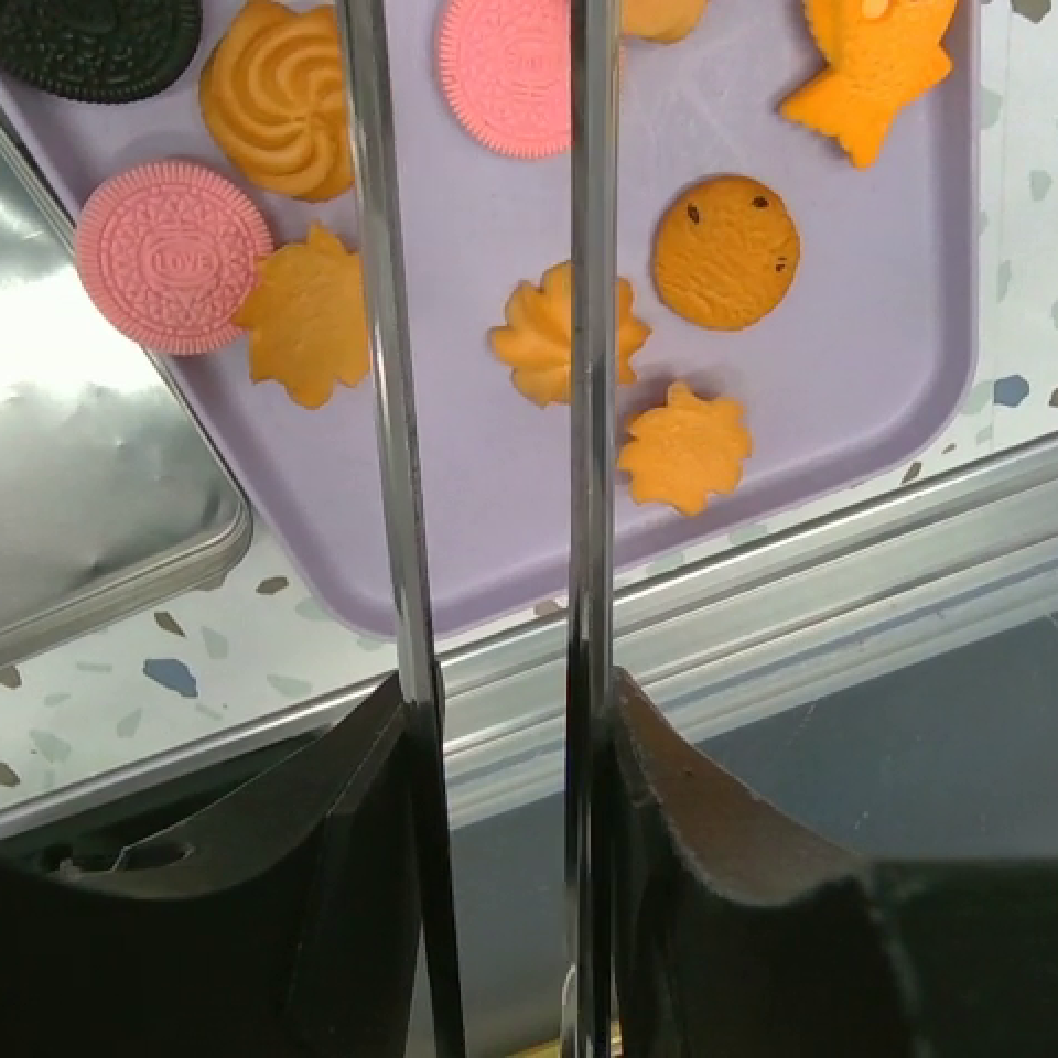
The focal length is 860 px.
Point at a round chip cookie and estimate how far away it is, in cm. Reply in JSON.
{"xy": [728, 236], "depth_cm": 23.2}
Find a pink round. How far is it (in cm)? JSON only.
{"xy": [175, 241], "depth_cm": 19.8}
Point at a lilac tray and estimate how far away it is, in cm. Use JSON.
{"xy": [854, 373], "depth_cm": 27.4}
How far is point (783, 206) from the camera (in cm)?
23.3
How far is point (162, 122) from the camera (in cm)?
19.4
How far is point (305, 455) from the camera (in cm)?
24.9
